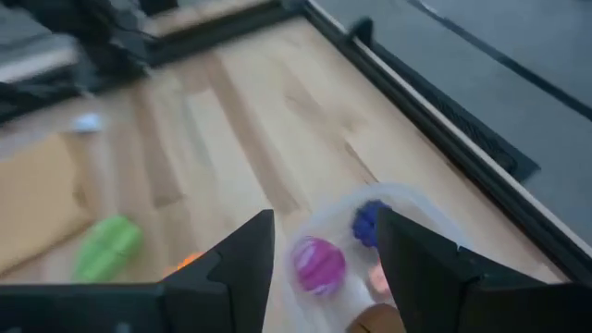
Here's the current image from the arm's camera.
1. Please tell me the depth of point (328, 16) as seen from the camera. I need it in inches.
22.0
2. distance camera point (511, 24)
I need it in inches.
76.5
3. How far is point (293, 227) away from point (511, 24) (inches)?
92.6
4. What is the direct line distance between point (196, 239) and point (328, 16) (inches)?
18.0
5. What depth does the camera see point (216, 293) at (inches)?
2.1
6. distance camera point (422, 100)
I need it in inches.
16.7
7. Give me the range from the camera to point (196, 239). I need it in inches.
13.7
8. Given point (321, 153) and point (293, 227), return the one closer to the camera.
point (293, 227)
